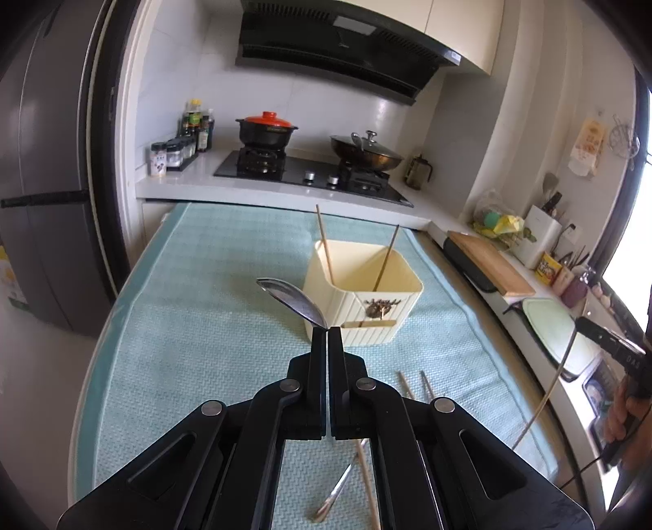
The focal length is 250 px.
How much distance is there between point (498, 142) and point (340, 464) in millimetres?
1210

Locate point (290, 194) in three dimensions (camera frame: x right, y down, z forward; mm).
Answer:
(-102, -229, 732)

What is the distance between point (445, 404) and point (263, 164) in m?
0.966

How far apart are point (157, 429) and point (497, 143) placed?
53.04 inches

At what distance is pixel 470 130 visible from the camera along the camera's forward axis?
2.933 feet

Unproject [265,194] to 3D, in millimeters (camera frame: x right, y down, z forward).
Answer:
(-174, -224, 711)

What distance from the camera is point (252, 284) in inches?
18.63

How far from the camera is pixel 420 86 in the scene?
918mm

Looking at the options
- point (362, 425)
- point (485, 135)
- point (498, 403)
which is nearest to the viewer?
point (362, 425)

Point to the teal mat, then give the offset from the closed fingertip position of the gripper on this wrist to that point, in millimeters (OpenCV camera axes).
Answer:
(195, 326), offset (-205, 55, 227)

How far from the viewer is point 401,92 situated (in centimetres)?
97.3

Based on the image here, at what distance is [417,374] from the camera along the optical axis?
0.383m

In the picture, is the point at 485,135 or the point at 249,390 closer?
the point at 249,390

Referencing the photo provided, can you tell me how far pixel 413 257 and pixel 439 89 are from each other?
43.67 inches

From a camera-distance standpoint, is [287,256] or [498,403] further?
[287,256]

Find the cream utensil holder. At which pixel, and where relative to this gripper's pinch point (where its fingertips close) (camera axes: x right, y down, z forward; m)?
(362, 302), offset (0.053, 0.009, 0.209)

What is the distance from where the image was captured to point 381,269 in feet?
1.480

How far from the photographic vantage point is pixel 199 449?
1.97 inches

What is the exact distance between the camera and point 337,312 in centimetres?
34.3

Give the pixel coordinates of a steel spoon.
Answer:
(294, 301)
